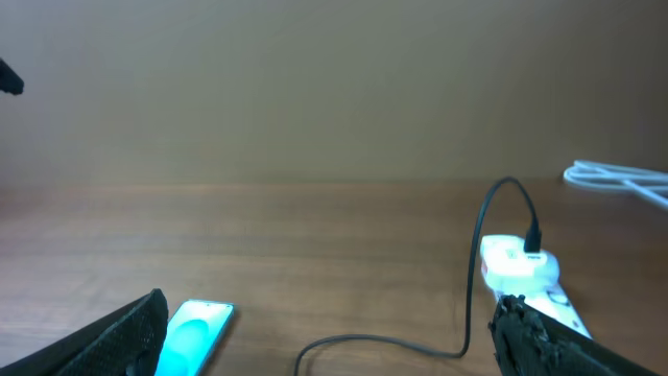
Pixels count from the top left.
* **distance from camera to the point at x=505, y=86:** 56.3 cm
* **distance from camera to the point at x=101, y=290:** 44.8 cm
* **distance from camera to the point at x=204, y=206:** 64.1 cm
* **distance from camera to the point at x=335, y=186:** 66.6 cm
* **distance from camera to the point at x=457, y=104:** 58.8 cm
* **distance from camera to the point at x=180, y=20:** 58.0 cm
